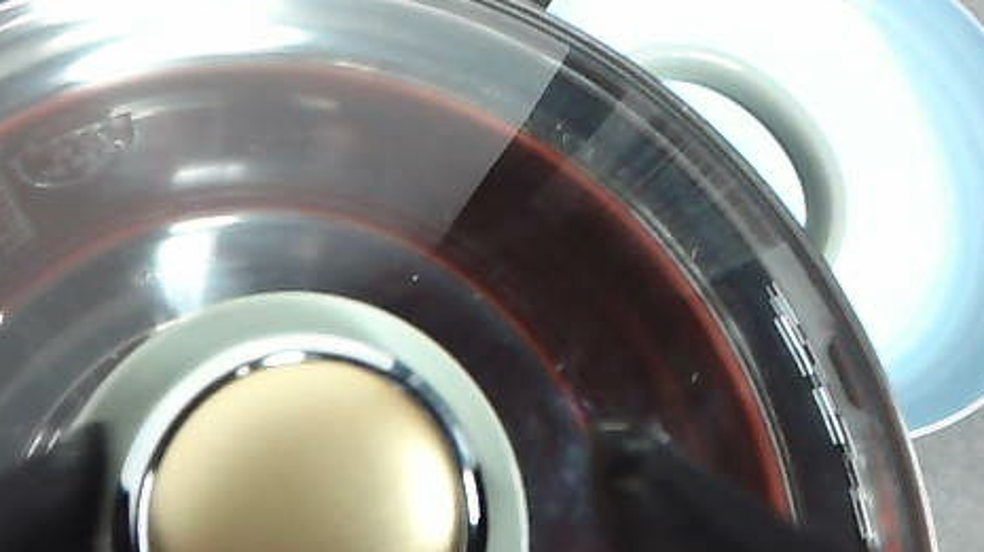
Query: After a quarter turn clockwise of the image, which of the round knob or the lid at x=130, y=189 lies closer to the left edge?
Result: the round knob
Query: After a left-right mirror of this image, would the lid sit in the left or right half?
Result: right
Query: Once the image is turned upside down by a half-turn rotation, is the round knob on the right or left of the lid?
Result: left
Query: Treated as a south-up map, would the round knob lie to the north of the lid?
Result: yes
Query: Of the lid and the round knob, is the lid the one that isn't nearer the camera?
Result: yes
